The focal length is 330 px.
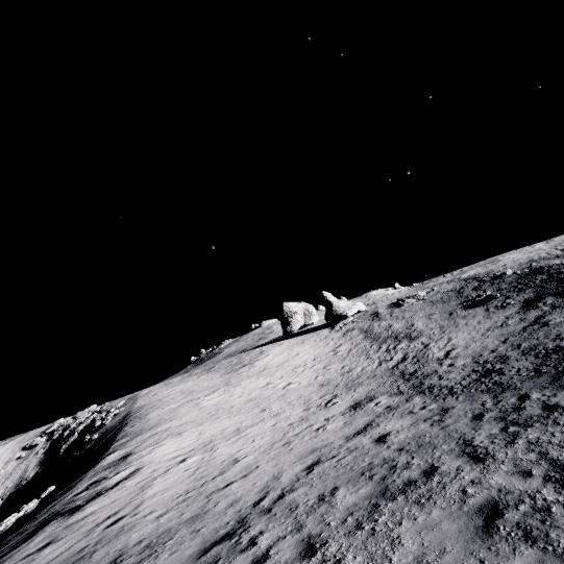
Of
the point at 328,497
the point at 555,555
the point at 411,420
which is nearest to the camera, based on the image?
the point at 555,555

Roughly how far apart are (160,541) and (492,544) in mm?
8179

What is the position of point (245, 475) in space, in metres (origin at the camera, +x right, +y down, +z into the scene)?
(-1.33, 7.20, 12.10)

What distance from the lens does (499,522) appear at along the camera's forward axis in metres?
4.74

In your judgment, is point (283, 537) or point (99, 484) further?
point (99, 484)

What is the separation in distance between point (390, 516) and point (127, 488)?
13.7 meters

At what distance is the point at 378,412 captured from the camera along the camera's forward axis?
15757 mm

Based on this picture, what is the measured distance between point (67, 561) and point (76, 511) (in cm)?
558

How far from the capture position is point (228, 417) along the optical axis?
25.8m

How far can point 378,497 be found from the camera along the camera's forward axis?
6.91 m

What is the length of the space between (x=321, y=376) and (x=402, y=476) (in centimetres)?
2543

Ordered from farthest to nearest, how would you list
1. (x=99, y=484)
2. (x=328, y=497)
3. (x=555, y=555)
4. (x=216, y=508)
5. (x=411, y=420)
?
(x=99, y=484), (x=411, y=420), (x=216, y=508), (x=328, y=497), (x=555, y=555)

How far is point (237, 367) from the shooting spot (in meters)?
47.8

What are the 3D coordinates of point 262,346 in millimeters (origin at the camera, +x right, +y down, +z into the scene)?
(-3569, 12304, 61414)

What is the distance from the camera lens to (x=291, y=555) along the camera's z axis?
5.90m

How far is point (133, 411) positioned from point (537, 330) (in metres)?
39.3

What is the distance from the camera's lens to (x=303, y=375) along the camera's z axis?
3448 cm

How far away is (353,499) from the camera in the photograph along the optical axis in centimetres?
723

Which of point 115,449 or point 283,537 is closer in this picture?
point 283,537

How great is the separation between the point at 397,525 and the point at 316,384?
991 inches

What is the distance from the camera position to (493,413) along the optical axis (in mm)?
9879

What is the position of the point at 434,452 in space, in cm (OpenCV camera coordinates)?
(393, 445, 836)

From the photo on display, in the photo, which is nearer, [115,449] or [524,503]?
[524,503]
